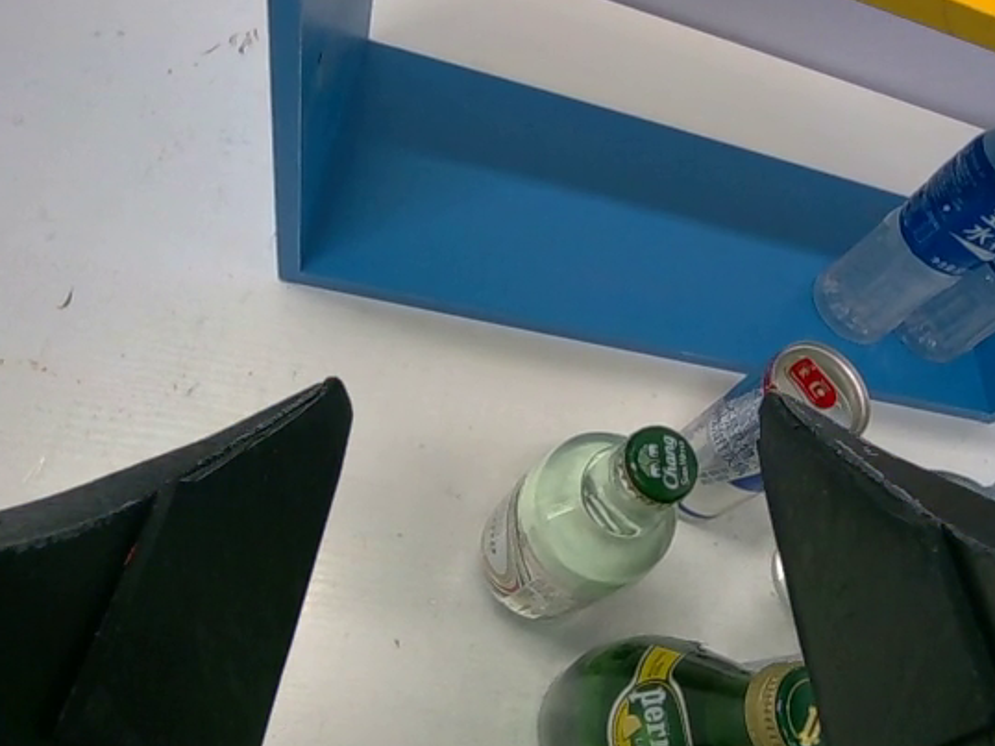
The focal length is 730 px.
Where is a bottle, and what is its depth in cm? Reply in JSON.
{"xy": [585, 526], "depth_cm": 26.5}
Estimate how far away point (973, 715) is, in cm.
7.0
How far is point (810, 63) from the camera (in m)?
0.688
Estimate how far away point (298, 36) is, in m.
0.267
